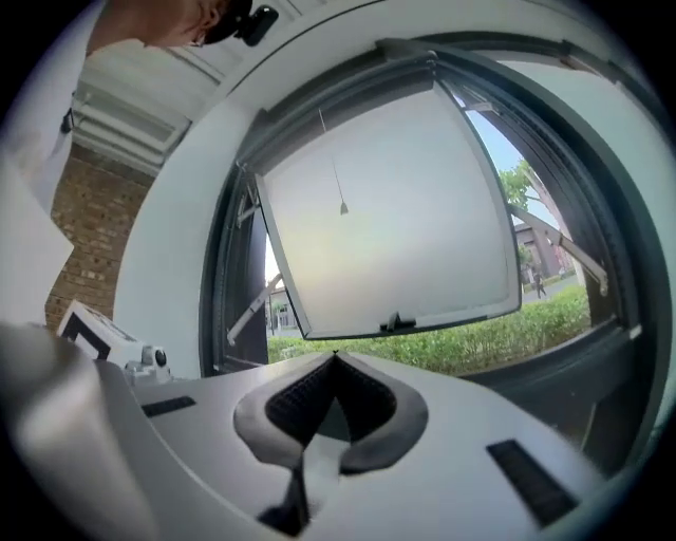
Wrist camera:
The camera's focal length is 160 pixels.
How far would I have to move to get from the spot at x=192, y=280 to the spot at x=331, y=196 in a straight line (centimeters)? No need to be exact. -> 53 centimetres
What's the camera depth reading for the spot at x=259, y=276 (centimeters)? No need to be exact. -> 57 centimetres
How far is the spot at x=339, y=312 from where the picture was taken (centimeters)? No need to be exact. -> 59 centimetres
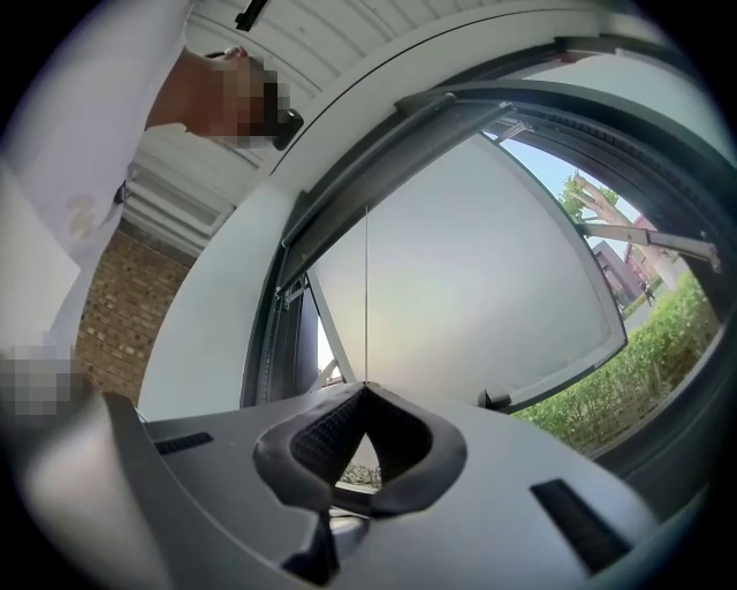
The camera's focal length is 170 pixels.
How far would I have to move to get from the spot at x=380, y=364 to the spot at x=281, y=259 in a straight line (centimeters)? No need to be exact. -> 55 centimetres
What's the camera depth reading for the spot at x=321, y=341 (centimeters)? No need to be exact. -> 63 centimetres
How far is the spot at x=249, y=164 from where the picture was taken (centimeters)? No need to be exact. -> 110 centimetres
